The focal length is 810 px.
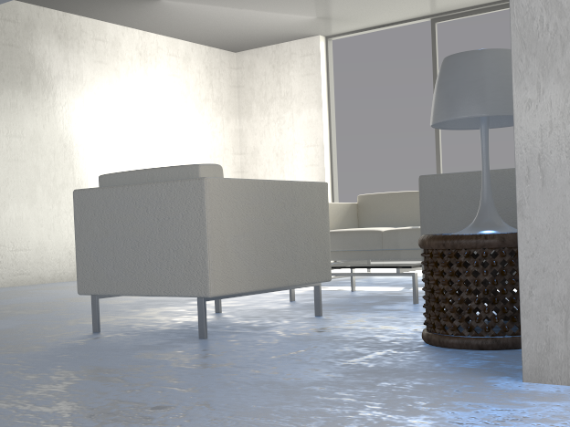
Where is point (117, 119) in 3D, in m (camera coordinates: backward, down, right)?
(-8.09, -0.92, -1.66)

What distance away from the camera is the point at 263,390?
1.95 metres

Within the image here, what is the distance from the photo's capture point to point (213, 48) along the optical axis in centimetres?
930

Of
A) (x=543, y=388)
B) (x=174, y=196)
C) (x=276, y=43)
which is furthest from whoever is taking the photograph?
(x=276, y=43)

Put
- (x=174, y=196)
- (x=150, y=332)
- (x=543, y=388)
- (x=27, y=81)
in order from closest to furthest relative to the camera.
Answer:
(x=543, y=388) < (x=174, y=196) < (x=150, y=332) < (x=27, y=81)

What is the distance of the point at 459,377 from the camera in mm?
2016

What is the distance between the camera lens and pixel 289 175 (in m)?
9.15

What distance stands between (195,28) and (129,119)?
46.0 inches

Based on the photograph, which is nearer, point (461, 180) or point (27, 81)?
point (461, 180)

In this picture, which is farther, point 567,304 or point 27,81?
point 27,81

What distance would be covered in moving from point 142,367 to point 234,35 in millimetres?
6787

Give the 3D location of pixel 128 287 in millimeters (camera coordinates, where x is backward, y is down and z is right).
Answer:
(-3188, 293, -615)

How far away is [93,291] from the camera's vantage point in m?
3.31

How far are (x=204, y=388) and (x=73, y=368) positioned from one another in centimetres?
60

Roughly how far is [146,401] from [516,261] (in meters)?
1.20

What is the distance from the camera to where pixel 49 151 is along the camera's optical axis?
7.43m

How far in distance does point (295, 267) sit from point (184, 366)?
1.06 m

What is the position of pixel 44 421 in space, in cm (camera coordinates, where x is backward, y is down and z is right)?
(-172, 45, -51)

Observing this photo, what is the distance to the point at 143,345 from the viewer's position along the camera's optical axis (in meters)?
2.88

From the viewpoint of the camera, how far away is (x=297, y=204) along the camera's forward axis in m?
3.38

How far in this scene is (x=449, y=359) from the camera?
230 centimetres

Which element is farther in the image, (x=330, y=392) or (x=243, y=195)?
(x=243, y=195)

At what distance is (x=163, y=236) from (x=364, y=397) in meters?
1.43
